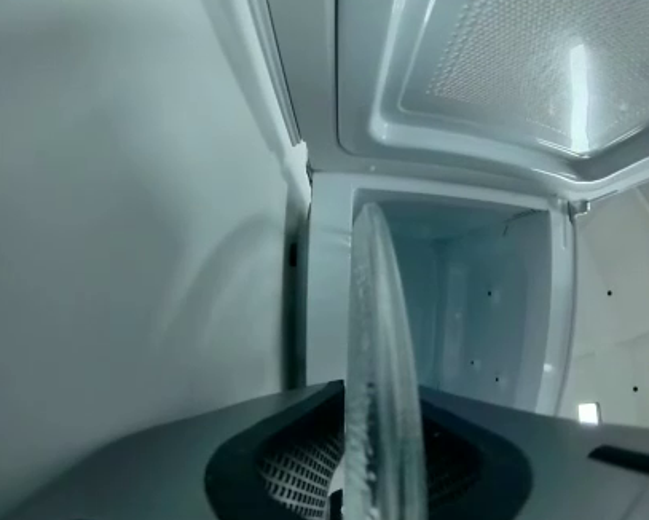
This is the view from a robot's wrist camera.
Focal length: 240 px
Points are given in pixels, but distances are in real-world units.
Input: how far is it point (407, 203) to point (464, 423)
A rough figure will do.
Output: 6 in
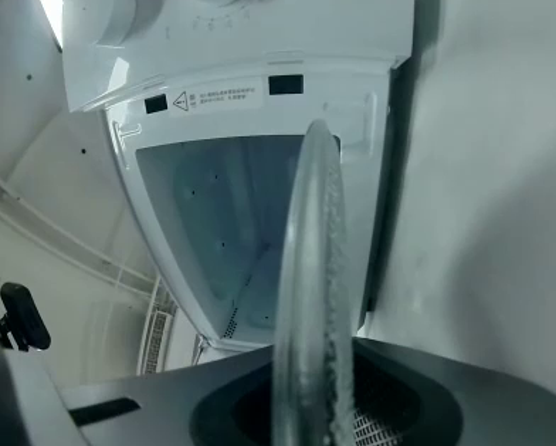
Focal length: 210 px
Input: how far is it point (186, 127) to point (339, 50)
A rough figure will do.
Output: 5 in
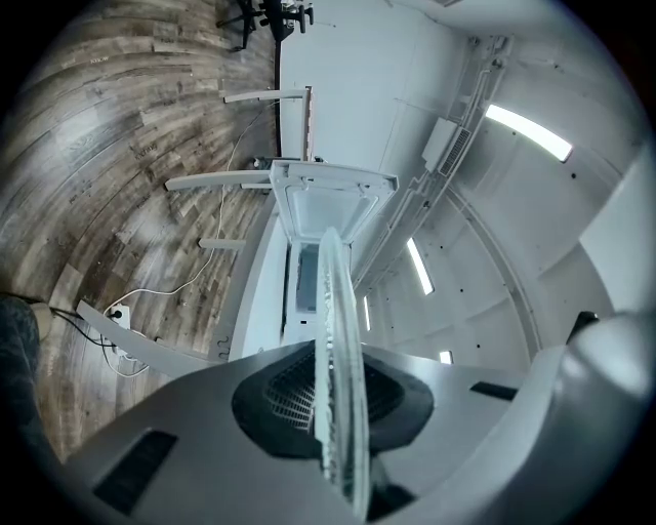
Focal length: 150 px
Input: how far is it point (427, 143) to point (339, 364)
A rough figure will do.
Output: 156 in
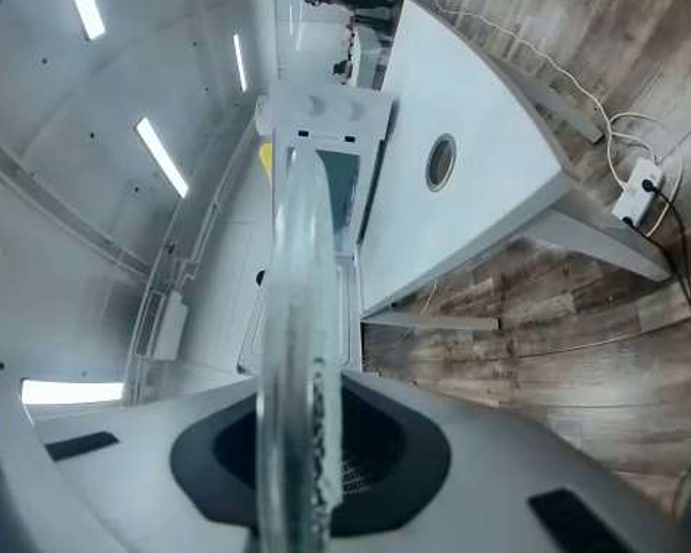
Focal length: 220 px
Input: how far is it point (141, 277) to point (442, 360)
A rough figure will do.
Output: 147 in
